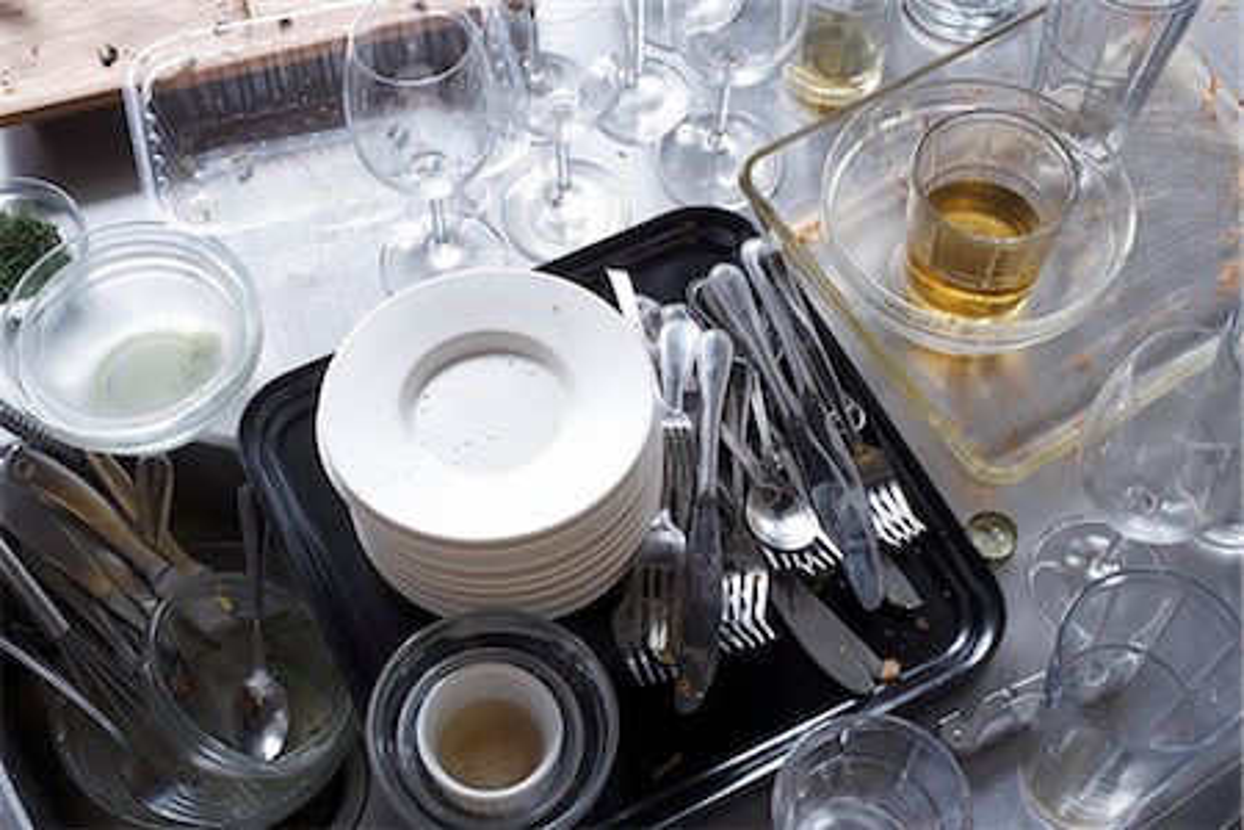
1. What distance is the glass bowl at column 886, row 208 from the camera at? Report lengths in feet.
4.1 ft.
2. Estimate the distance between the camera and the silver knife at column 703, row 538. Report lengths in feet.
3.7 ft.
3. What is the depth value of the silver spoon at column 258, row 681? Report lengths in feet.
4.2 ft.
